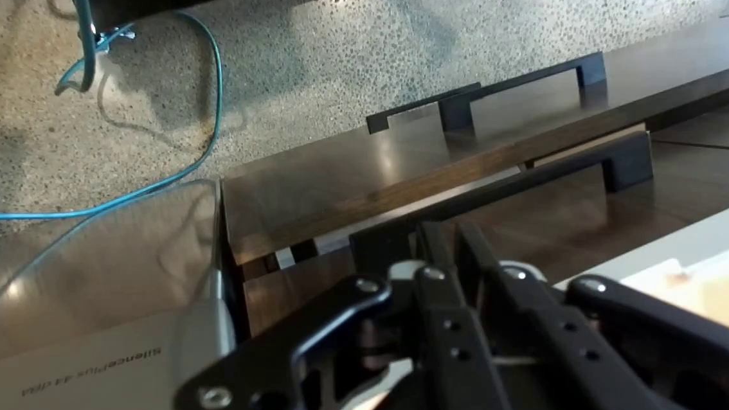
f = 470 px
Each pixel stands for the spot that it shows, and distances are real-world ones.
distance from point (723, 103) to point (47, 234) is roughly 86.3 centimetres
In this image, the depth of point (723, 103) is roughly 42.5 centimetres.
The direct distance between point (563, 82) and point (475, 41) works out to 50.6 centimetres.
Going straight from point (646, 367) to point (203, 331) covers 20.7 centimetres.
Of the pair point (47, 234) and point (563, 82), the one farther out is point (47, 234).
The distance from the camera to point (475, 41) is 103.5 centimetres.
The estimated depth of point (203, 331) from the camera is 24.7 centimetres.
